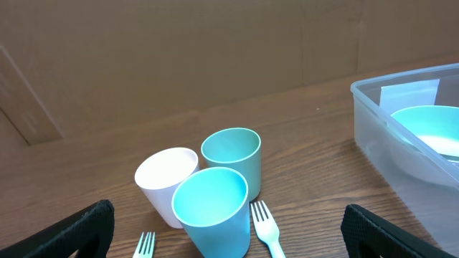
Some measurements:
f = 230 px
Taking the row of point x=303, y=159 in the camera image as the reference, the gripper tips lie below it.
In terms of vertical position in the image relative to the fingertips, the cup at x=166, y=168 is further up.
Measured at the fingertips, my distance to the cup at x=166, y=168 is 22.3 cm.
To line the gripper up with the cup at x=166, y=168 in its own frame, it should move 8.2 cm to the left and 10.6 cm down.
